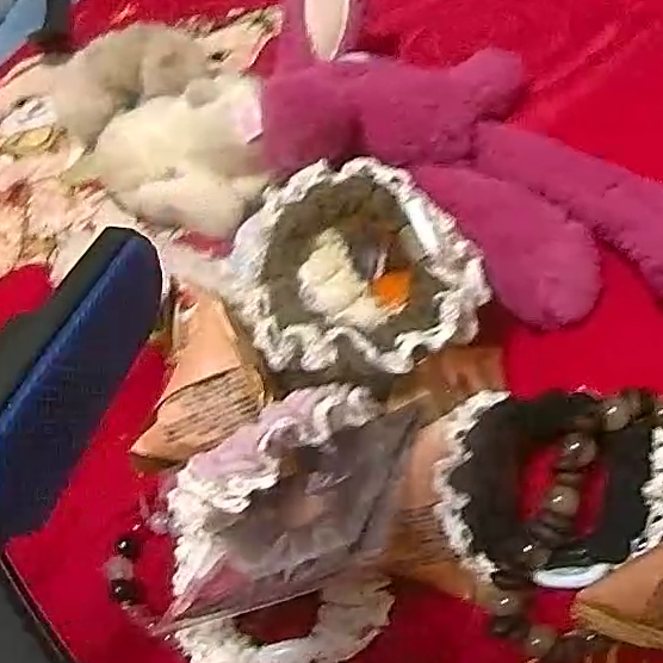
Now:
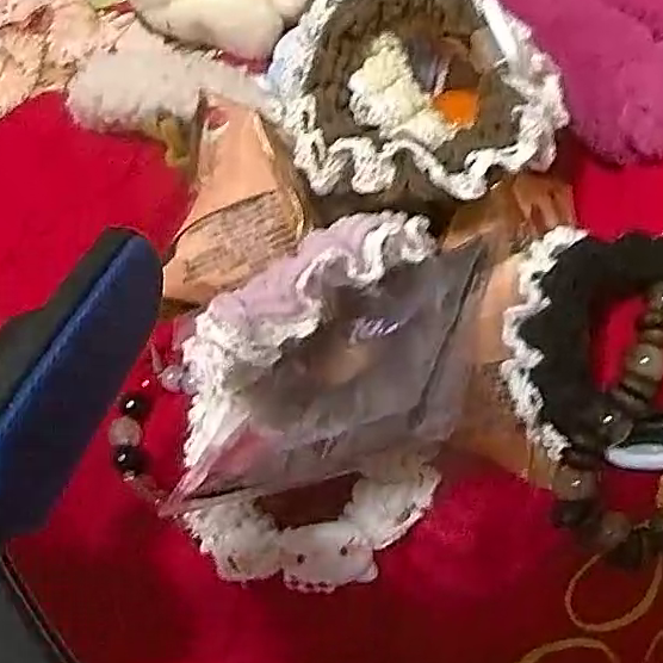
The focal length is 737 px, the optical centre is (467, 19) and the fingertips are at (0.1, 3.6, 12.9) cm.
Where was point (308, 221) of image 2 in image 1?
[267, 392]
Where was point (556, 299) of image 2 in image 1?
[478, 452]
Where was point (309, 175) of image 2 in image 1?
[266, 354]
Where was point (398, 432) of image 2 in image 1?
[343, 562]
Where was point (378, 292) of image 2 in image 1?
[332, 449]
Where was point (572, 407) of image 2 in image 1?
[498, 539]
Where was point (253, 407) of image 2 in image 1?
[229, 545]
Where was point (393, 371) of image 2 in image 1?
[343, 515]
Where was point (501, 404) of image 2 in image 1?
[437, 540]
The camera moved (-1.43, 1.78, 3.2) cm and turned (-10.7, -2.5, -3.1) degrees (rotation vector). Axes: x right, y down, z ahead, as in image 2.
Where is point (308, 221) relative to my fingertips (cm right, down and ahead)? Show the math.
Match in image 1: (267, 392)
Lens distortion: too large to triangulate
Estimated depth ≈ 17.3 cm
Right of the camera ≈ -3.9 cm
Down from the camera ≈ 5.0 cm
Offset = (right, down, depth) − fingertips = (-3.9, 5.0, 17.3) − (0.1, 3.6, 12.9) = (-4.0, 1.4, 4.4) cm
Between the fingers? no
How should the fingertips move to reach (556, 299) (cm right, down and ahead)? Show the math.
Match in image 1: (478, 452)
Lens distortion: too large to triangulate
Estimated depth ≈ 15.3 cm
Right of the camera ≈ 1.9 cm
Down from the camera ≈ 6.2 cm
Offset = (right, down, depth) − fingertips = (1.9, 6.2, 15.3) − (0.1, 3.6, 12.9) = (1.8, 2.6, 2.4) cm
Between the fingers? no
